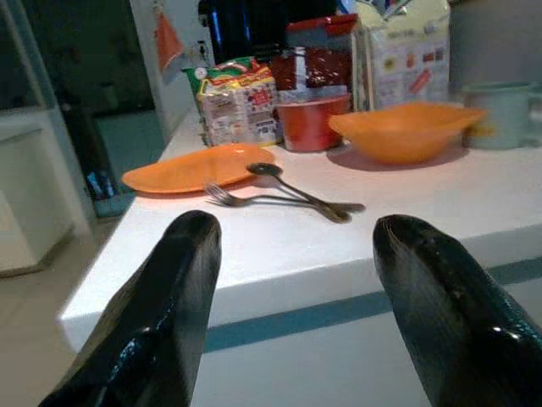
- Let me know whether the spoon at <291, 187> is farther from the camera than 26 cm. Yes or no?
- yes
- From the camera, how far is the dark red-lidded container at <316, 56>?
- 59.6 cm
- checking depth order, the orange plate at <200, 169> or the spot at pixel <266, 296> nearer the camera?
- the spot at pixel <266, 296>
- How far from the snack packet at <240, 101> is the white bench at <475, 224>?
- 43.3 cm
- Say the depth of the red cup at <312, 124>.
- 52.5 cm
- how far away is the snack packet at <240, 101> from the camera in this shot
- 59.9 cm
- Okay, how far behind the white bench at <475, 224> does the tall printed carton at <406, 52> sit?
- 24.4 cm
